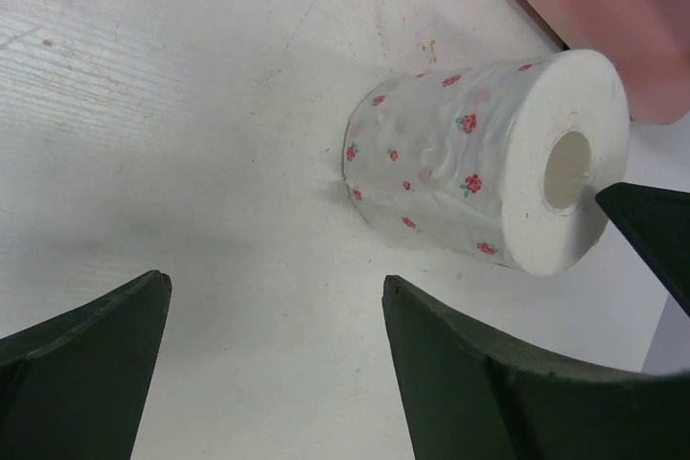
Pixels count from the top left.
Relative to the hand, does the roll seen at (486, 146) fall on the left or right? Right
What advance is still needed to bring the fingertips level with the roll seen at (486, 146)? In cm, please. Roughly 6.6 centimetres
